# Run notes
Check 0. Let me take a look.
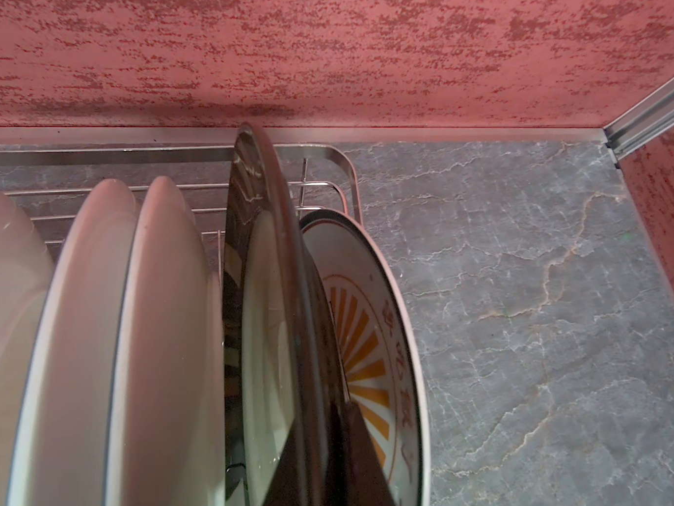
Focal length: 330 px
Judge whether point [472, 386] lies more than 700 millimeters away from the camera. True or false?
False

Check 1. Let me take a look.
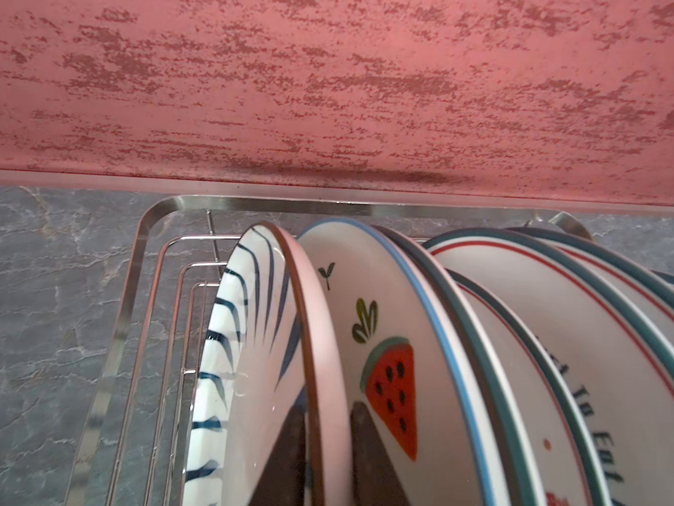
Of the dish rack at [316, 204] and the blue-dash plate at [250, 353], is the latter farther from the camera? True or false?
False

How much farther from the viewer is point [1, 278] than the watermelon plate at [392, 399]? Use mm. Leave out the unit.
158

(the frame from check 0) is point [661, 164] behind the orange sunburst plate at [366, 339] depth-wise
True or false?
True

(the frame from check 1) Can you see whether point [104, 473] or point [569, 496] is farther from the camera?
point [104, 473]

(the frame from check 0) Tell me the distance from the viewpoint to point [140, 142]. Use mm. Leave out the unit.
324

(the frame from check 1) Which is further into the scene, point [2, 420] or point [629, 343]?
point [2, 420]

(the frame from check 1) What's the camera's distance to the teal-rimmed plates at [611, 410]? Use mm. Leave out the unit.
112

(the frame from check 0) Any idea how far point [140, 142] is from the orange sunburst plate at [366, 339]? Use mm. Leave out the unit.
307

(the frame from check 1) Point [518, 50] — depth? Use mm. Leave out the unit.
261

